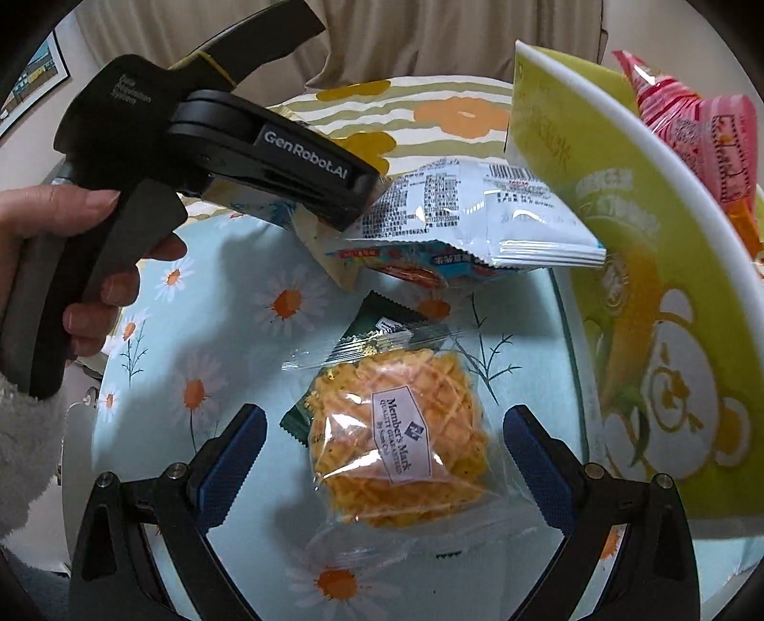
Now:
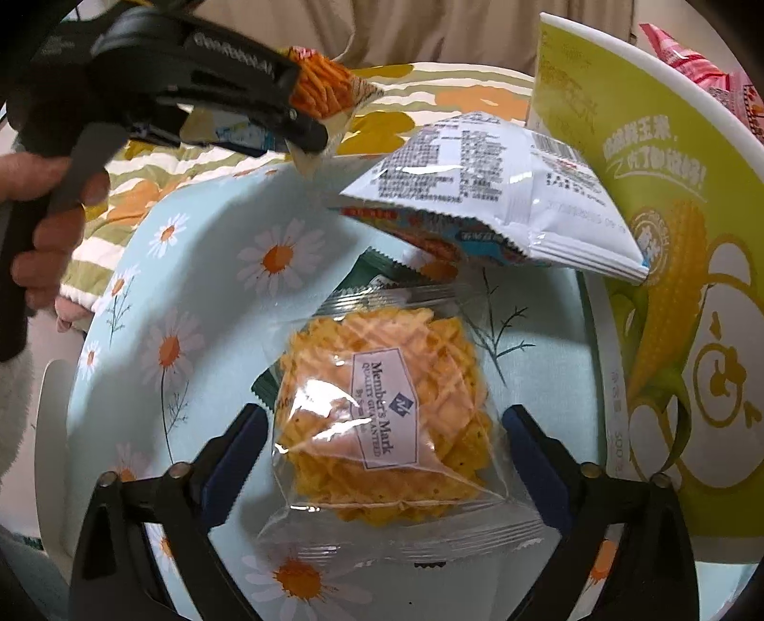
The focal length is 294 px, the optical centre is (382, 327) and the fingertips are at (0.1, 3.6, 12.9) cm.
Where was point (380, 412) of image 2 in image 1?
[398, 439]
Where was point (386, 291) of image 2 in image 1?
[391, 334]
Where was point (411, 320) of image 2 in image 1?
[415, 360]
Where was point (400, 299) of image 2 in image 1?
[404, 340]
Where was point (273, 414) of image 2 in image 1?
[305, 446]
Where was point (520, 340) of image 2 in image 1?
[508, 364]
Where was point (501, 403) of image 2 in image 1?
[494, 419]
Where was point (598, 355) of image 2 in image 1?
[578, 370]
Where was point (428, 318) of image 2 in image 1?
[429, 357]
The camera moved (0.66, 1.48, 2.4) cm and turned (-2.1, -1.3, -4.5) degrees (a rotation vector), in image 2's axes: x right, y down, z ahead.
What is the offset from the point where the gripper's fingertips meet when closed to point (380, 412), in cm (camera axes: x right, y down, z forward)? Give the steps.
In image 1: (398, 439)
Lens distortion: small
With the camera's turn undone = (398, 439) rotated by (2.1, 1.3, 4.5) degrees = (396, 428)
Parallax in x = 396 - 380 = 16 px
Pixels from centre = 396 - 382 = 14 px
Depth = (focal length * move right - pixels from centre * move ahead) / parallax = (294 * 0.66 - 14 * 2.4) / 16 = (194.04 - 33.6) / 16 = 160.44 / 16 = 10.0 cm
Right of the camera = (x - centre x) * depth / focal length = (380 - 382) * 10.0 / 294 = -0.1 cm
Down from the camera = (y - centre y) * depth / focal length = (412 - 327) * 10.0 / 294 = 2.9 cm
From the fingertips = (right, down, depth) - fingertips = (-0.1, 2.9, 10.0) - (0.1, 3.6, 12.9) = (-0.2, -0.7, -2.9) cm
Is that point where the fingertips would close? maybe
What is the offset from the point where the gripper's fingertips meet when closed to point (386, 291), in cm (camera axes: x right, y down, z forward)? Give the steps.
In image 1: (391, 334)
Lens distortion: small
With the camera's turn undone = (391, 334) rotated by (2.1, 1.3, 4.5) degrees = (398, 324)
Parallax in y = 324 - 291 = 33 px
Pixels from centre = 324 - 327 = -3 px
Depth = (focal length * move down - pixels from centre * move ahead) / parallax = (294 * 1.48 - (-3) * 2.4) / 33 = (435.12 - (-7.2)) / 33 = 442.32 / 33 = 13.4 cm
Right of the camera = (x - centre x) * depth / focal length = (386 - 382) * 13.4 / 294 = 0.2 cm
Down from the camera = (y - centre y) * depth / focal length = (291 - 327) * 13.4 / 294 = -1.6 cm
From the fingertips = (right, down, depth) - fingertips = (0.2, -1.6, 13.4) - (0.1, 3.6, 12.9) = (0.1, -5.2, 0.5) cm
Is that point where the fingertips would close? no
